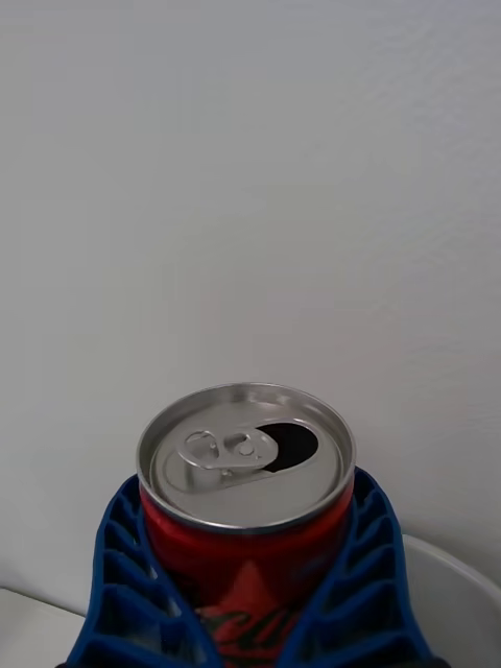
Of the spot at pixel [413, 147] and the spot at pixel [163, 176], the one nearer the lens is the spot at pixel [413, 147].
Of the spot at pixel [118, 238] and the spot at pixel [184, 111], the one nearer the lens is the spot at pixel [184, 111].
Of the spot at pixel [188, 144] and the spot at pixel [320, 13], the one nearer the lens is the spot at pixel [320, 13].
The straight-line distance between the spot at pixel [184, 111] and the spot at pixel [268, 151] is 4.5 cm.
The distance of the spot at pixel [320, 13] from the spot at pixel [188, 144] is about 7.6 cm.
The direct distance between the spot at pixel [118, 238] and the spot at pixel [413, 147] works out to 15.8 cm.
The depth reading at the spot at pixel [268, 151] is 18.3 cm.
